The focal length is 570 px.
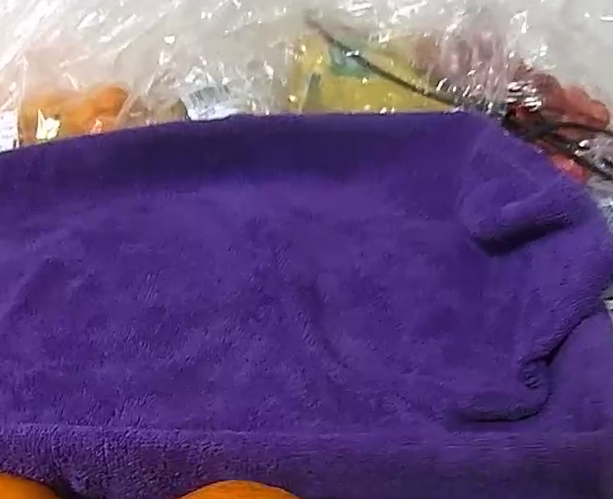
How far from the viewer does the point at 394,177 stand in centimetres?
28.2

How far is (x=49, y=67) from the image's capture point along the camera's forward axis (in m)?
0.363

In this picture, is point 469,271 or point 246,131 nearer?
point 469,271

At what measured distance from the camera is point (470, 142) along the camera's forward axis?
0.879ft

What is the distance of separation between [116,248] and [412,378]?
0.489 ft

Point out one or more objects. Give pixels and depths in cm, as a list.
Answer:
- purple towel (213, 319): 20.8 cm

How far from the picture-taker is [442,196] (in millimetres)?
267

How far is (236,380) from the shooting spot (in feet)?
0.598

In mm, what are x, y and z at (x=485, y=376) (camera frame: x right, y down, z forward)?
(59, 38, 177)

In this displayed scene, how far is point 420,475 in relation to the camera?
119mm

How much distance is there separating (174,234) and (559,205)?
166mm

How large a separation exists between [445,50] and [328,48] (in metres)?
0.068

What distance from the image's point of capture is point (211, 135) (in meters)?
0.292

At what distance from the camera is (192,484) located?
124mm

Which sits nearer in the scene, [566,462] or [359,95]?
[566,462]

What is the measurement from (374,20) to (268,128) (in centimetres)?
10.0

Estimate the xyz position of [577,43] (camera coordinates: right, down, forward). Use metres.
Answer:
(0.174, -0.144, 0.330)
